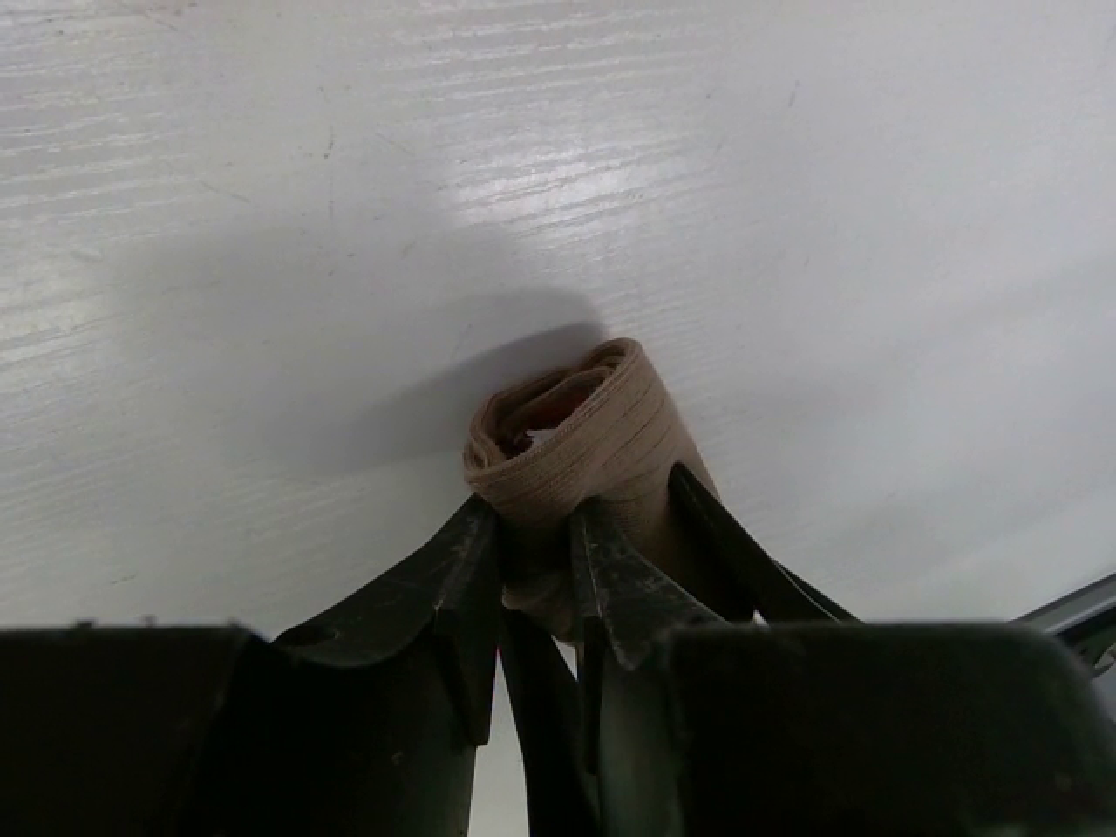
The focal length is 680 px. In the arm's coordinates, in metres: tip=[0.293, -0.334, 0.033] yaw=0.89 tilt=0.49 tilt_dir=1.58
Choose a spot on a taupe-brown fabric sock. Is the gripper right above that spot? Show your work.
Taupe-brown fabric sock: pixel (590, 428)
Where the gripper would land: (536, 502)
Gap right in the image ≈ 0.012 m
Gap up in the image ≈ 0.019 m
Image right, in the arm's axes = (cos(yaw), sin(yaw)) = (cos(0.89), sin(0.89)) = (0.629, 0.777)
Image up, in the arm's axes = (-sin(yaw), cos(yaw)) = (-0.777, 0.629)
Move = gap right · image right + gap up · image up = 0.012 · (0.629, 0.777) + 0.019 · (-0.777, 0.629) = (-0.007, 0.021) m
Target = tip + move = (0.293, -0.334) + (-0.007, 0.021) = (0.286, -0.313) m
Length of the move = √((-0.007)² + 0.021²) = 0.022 m
Lined up (within 0.02 m)? 0.022 ≥ 0.02, so no
